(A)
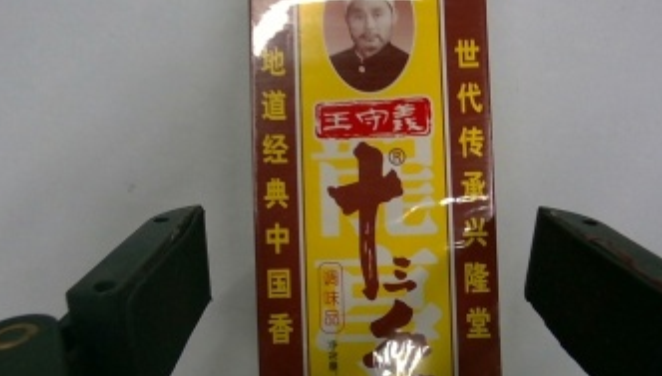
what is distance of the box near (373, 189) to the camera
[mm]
About 107 mm
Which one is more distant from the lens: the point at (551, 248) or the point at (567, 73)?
The point at (567, 73)
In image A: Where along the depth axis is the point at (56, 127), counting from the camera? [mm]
About 136 mm
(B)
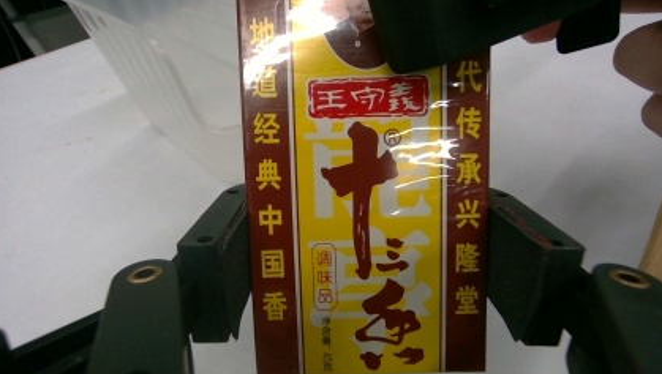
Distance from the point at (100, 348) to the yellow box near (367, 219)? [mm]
About 51 mm
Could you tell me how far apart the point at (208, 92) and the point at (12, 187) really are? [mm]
About 140 mm
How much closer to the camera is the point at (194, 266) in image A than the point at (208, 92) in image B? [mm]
173 mm
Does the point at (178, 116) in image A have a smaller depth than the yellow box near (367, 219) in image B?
No
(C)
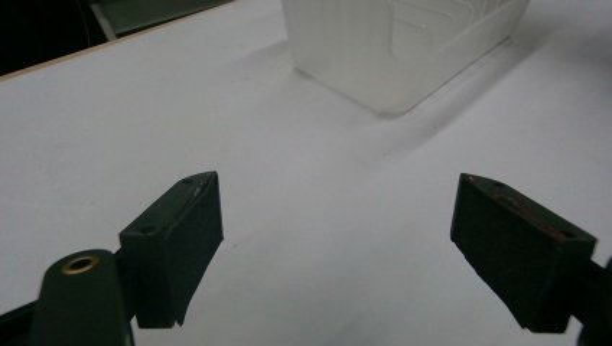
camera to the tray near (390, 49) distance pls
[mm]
About 200 mm
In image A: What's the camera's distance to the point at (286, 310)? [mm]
About 104 mm
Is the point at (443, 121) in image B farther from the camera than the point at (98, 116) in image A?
No
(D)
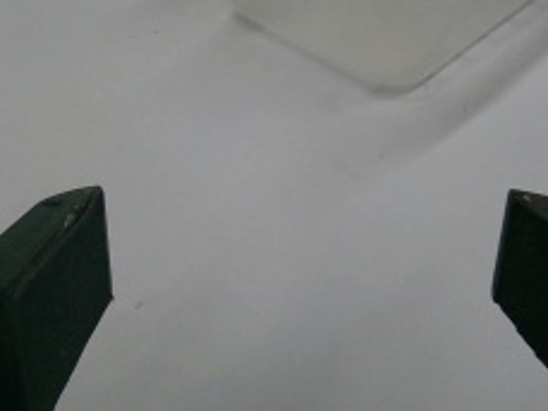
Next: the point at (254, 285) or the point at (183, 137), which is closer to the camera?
The point at (254, 285)
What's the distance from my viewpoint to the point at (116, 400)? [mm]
About 160 mm
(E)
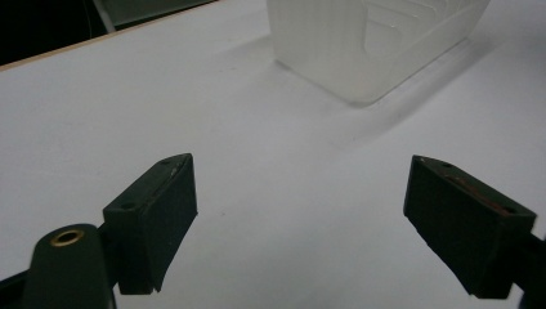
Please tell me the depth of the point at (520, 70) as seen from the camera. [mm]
About 282 mm
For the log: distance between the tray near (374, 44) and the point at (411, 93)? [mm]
About 67 mm
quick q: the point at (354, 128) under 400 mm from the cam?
Yes
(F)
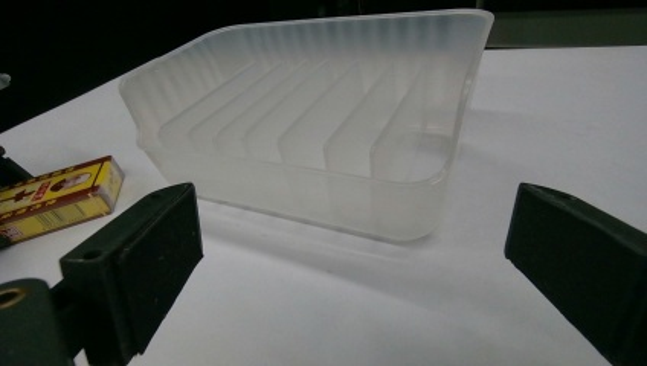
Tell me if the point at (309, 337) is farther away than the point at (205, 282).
No
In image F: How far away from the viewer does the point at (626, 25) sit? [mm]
About 1287 mm
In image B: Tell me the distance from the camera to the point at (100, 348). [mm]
About 45 mm
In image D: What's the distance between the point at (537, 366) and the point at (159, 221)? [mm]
About 140 mm
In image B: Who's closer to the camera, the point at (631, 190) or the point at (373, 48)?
The point at (373, 48)
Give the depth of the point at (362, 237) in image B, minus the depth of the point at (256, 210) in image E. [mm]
-109 mm
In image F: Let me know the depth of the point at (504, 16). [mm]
About 1441 mm
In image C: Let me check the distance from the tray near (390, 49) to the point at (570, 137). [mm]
About 150 mm
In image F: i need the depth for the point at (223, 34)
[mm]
About 306 mm
